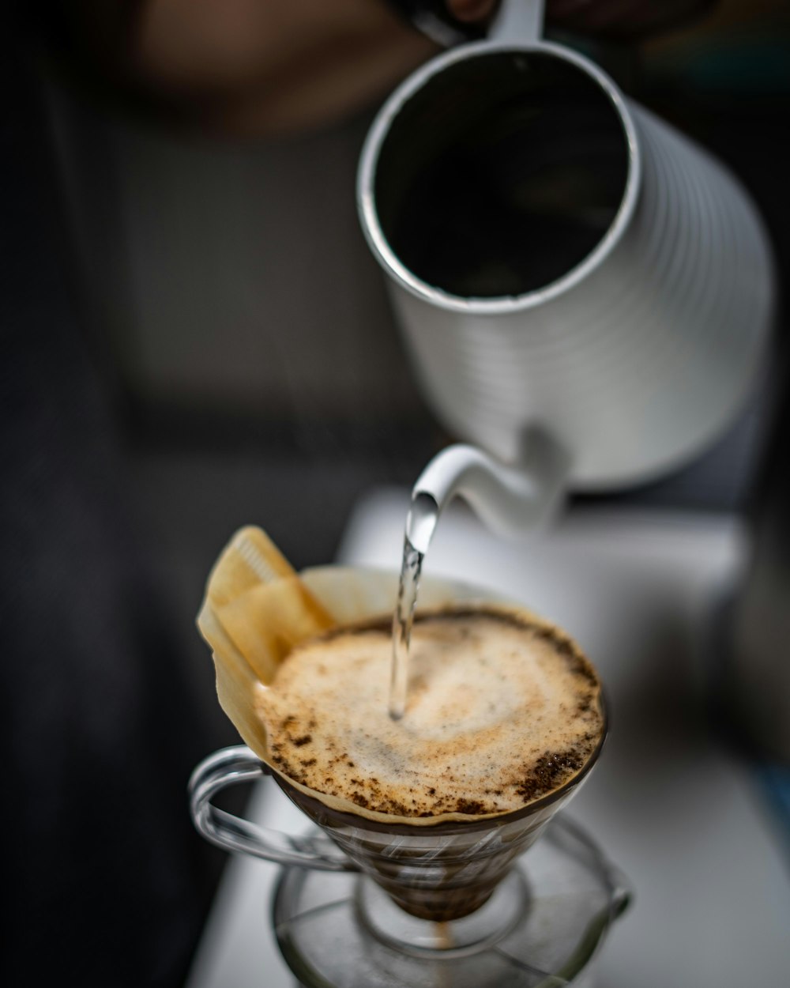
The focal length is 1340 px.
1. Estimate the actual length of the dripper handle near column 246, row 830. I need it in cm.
6.0 centimeters.
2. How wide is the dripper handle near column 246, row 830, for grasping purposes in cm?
2.8 centimeters.
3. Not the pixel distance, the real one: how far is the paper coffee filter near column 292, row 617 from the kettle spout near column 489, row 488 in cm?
7.9 centimeters.
